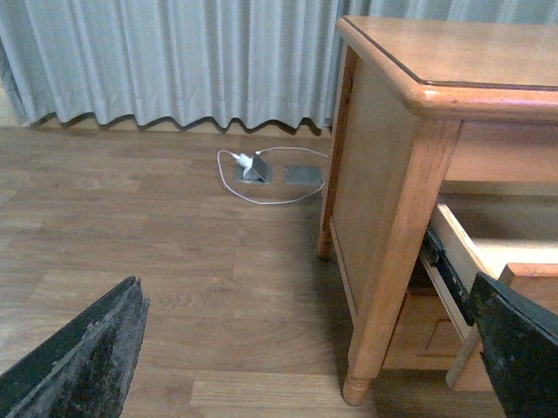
Am I right that the pulled-out drawer located at (532,278) is closer to the camera than the point at (162,294), or not? Format: JSON
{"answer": true}
How far away from the viewer does the point at (138,14) sit in centimetres? Format: JSON
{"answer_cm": 128.4}
Does the point at (504,271) appear deeper in the image than the point at (142,74)? Format: JSON
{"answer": false}
How much distance lies between the point at (162,294) and the pulled-out drawer located at (532,278), point to point in centimetres? Format: JSON
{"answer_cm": 69.8}
Looking at this photo, what's the depth of the point at (76,190) in centimetres? Format: JSON
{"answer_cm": 112.0}
For the point at (100,410) and the point at (222,35), whose distance to the camera is larger? Format: JSON
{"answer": "point at (222,35)"}
